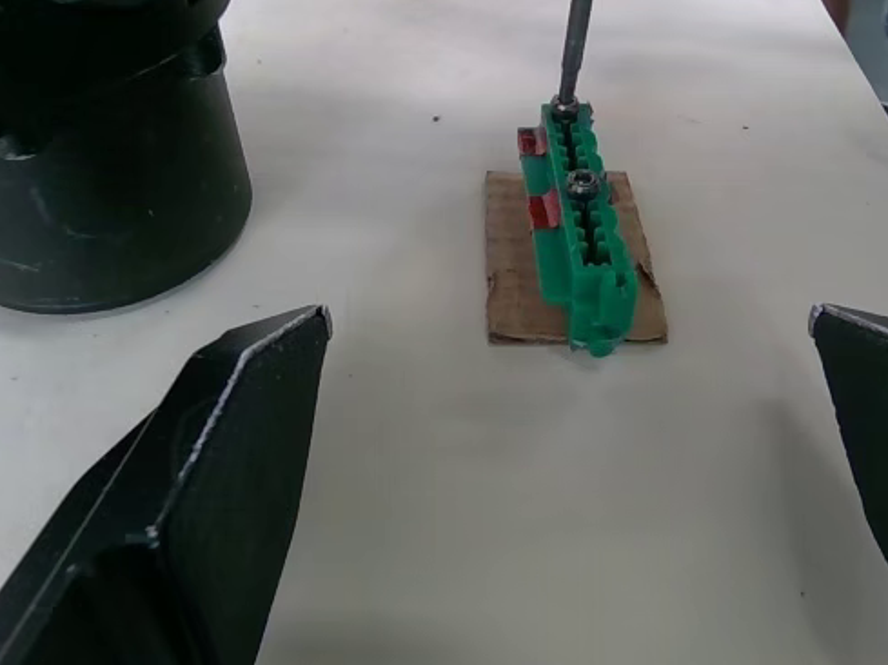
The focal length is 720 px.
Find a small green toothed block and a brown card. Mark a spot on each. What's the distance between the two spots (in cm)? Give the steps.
Small green toothed block: pixel (587, 278), depth ≈ 10.1 cm
Brown card: pixel (520, 318), depth ≈ 11.2 cm
Offset in the image plane ≈ 1.1 cm
Depth offset = 11.2 - 10.1 = 1.1 cm
Distance = √(offset in the image plane² + depth offset²) = √(1.1² + 1.1²) = 1.6 cm
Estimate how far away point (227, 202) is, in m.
0.12
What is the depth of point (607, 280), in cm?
10.0
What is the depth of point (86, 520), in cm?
6.0
